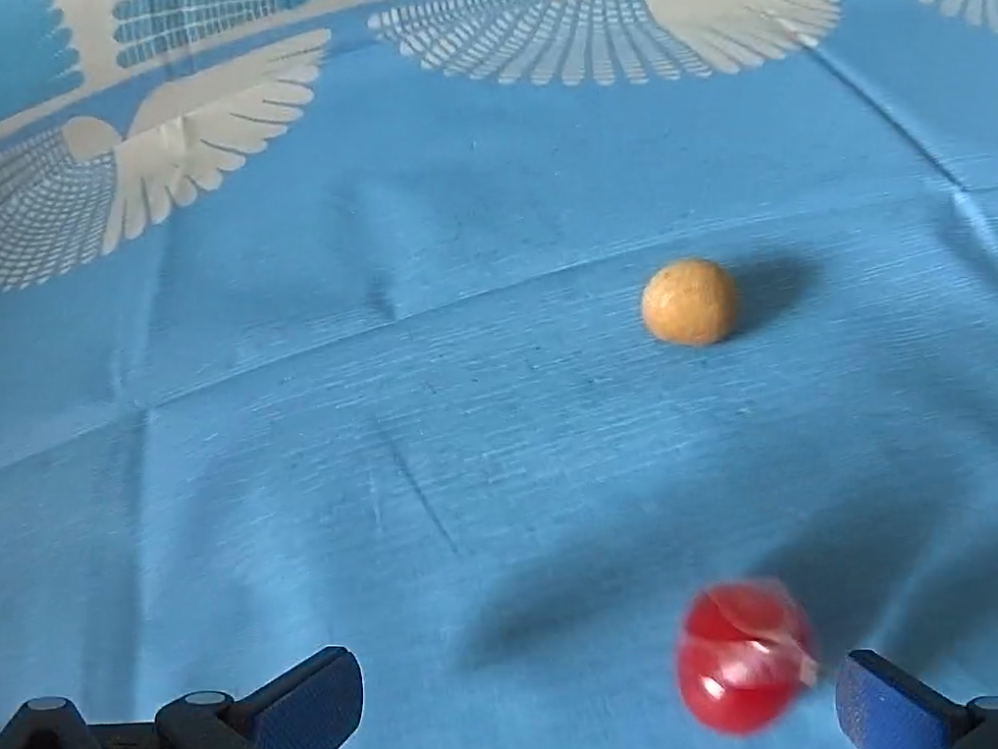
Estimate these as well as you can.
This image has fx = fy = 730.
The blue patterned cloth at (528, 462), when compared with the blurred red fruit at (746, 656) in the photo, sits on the left.
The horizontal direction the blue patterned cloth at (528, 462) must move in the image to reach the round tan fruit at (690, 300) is right.
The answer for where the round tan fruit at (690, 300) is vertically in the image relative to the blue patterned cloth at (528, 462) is up.
